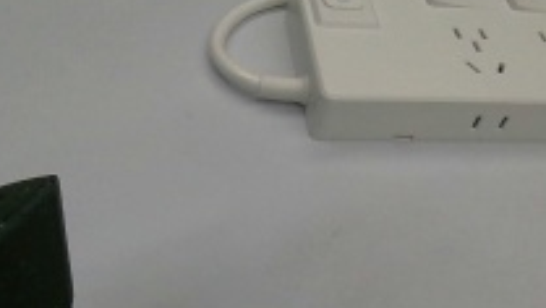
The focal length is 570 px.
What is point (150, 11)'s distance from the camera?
281 mm

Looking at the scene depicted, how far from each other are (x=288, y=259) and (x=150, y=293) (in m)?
0.049

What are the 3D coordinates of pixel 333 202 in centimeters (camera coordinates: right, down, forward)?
(2.4, 1.9, 21.9)

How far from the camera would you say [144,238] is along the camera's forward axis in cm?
19.9

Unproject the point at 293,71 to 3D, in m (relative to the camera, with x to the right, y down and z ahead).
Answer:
(0.010, -0.038, 0.266)

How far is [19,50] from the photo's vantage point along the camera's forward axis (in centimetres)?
25.2

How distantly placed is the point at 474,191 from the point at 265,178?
0.087 metres

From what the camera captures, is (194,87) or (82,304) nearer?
(82,304)

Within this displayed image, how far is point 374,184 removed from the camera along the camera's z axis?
0.228 metres

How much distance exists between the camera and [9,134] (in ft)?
0.728

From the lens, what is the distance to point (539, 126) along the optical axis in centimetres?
24.7

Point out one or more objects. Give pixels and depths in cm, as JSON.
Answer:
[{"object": "power strip", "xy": [508, 56], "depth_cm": 25.1}]

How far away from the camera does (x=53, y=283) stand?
0.289 feet

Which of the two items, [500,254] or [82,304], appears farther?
[500,254]

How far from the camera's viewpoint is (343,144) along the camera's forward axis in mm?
240

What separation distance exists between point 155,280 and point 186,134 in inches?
2.62

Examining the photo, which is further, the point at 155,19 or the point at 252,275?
the point at 155,19

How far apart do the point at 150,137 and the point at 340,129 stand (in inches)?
3.04
